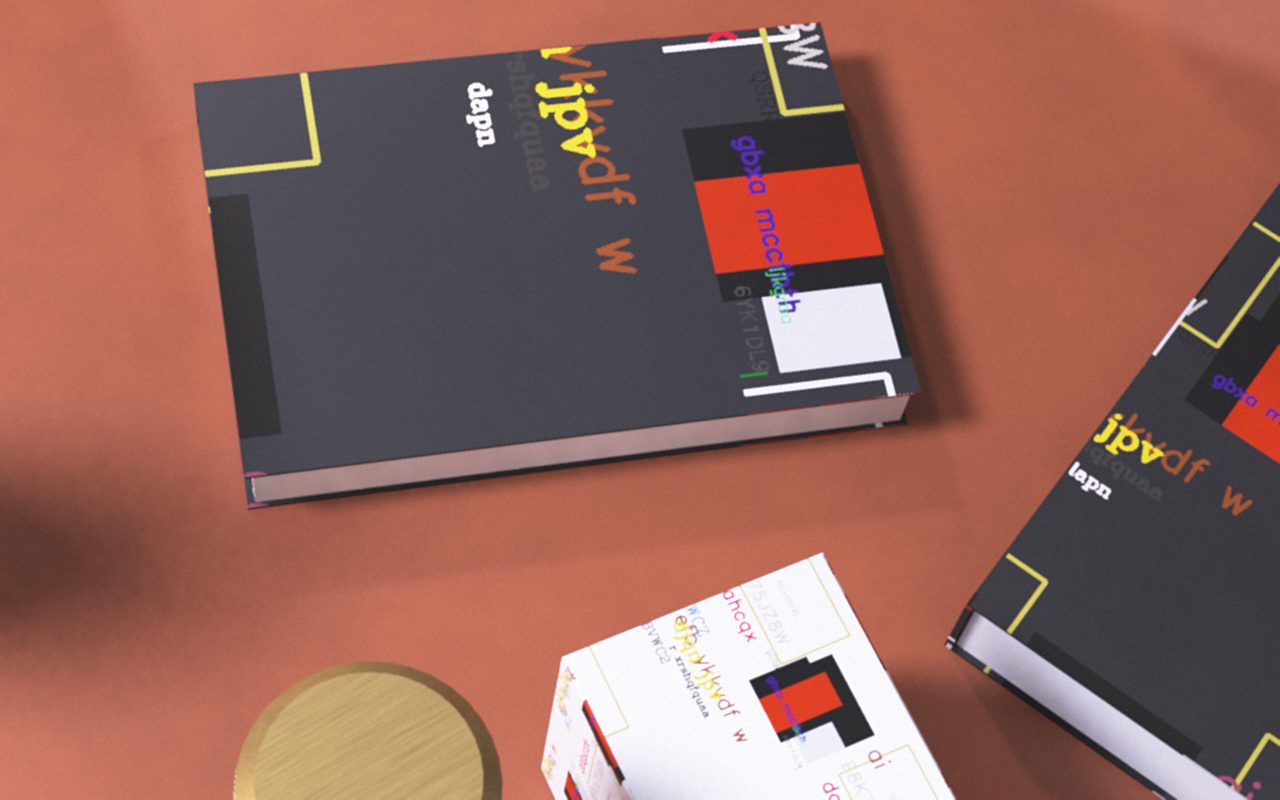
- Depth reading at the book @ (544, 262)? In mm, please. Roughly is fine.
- I'd estimate 684mm.
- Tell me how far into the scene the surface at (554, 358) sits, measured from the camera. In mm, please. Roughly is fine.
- It's about 670mm away.
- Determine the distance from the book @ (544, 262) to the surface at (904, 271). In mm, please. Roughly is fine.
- Around 108mm, point to point.
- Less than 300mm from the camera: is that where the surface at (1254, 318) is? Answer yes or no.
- no
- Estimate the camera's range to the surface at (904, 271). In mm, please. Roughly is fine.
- The surface at (904, 271) sits about 717mm away.
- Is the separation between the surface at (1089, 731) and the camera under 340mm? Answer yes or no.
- no
